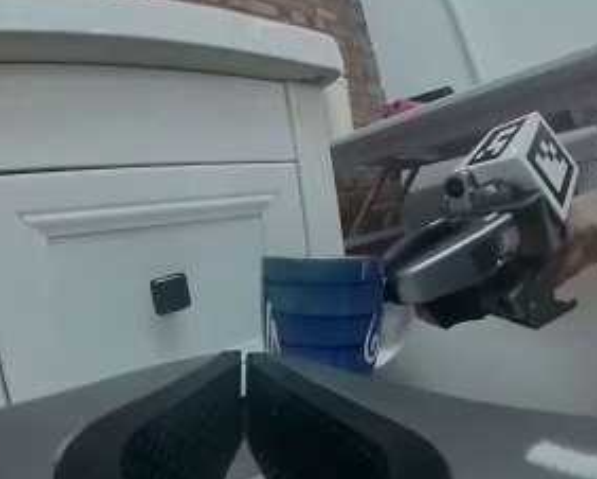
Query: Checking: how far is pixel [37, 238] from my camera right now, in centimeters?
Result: 18.5 cm
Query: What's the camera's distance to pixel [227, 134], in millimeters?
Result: 285 mm
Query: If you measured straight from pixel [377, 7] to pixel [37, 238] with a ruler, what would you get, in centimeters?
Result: 144.4 cm
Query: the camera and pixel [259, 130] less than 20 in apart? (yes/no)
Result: Yes
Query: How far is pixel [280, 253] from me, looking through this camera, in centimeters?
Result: 31.6 cm
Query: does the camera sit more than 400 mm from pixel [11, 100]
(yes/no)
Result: No
